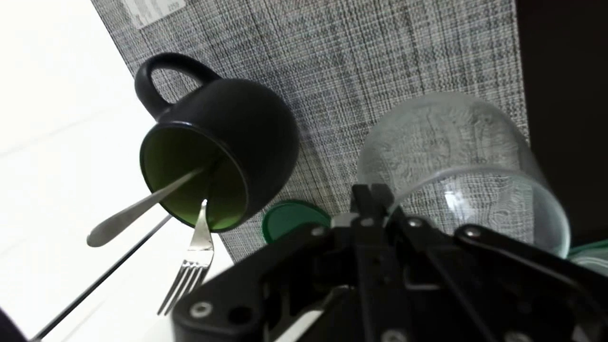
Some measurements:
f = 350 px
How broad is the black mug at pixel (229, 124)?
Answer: Probably around 10.3 cm.
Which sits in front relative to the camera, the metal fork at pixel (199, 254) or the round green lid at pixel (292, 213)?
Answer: The metal fork is nearer.
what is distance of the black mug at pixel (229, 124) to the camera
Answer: About 22.8 cm.
